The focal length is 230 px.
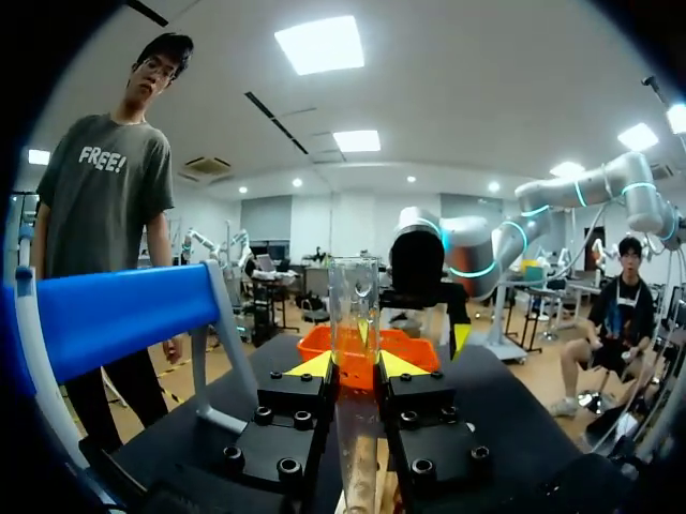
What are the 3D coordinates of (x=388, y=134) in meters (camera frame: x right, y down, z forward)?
(0.458, -1.788, 2.652)

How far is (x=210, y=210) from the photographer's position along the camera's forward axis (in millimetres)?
4690

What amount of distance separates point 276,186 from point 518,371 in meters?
5.376

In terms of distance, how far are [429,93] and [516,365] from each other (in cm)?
282.2

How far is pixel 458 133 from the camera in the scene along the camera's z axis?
2.367 meters

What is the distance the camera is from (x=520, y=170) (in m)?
3.033

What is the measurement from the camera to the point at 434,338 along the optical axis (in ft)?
8.461

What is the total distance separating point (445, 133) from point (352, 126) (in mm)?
1219

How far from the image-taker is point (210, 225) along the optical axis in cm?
473.8

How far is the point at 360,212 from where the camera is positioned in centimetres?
521.2

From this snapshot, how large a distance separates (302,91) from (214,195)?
420.9 cm

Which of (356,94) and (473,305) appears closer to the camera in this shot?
(356,94)

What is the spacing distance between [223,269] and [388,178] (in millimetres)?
3409

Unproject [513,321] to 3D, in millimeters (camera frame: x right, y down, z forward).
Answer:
(2657, 901, 3043)

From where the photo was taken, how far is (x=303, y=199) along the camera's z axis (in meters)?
5.395

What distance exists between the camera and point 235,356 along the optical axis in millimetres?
237

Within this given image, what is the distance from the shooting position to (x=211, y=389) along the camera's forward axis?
0.352 meters

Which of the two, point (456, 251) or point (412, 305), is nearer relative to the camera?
point (412, 305)

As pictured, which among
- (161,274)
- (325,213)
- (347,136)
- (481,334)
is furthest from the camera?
(325,213)

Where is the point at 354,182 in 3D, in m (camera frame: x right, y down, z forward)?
(-0.001, -1.814, 4.614)

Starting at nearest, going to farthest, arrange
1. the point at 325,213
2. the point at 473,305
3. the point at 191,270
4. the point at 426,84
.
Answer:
the point at 191,270 → the point at 426,84 → the point at 473,305 → the point at 325,213

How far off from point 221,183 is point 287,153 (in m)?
1.784
